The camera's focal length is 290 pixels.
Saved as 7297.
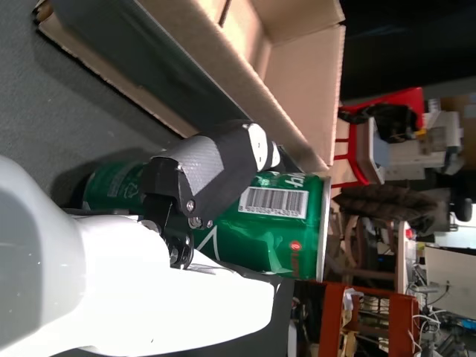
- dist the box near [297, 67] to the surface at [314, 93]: 4.7 cm
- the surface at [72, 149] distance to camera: 16.9 cm
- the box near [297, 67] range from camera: 32.7 cm
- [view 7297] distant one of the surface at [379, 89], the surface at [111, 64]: The surface at [379, 89]
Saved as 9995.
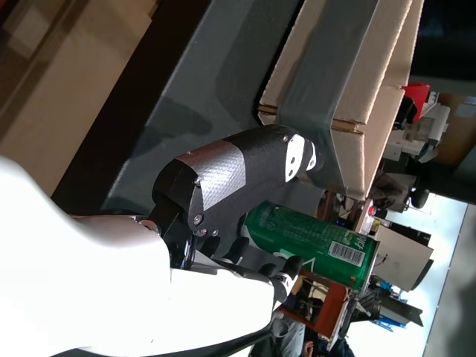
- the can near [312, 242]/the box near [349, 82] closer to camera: The box
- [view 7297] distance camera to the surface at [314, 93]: 30.1 cm
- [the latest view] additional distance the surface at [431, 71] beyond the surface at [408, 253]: 97.1 cm
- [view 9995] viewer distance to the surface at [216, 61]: 19.4 cm
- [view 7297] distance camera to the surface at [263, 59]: 34.5 cm
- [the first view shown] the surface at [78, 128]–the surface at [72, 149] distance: 1.4 cm
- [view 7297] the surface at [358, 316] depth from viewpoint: 150.7 cm
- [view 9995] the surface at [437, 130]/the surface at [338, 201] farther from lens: The surface at [437, 130]
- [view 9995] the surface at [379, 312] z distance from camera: 185.4 cm
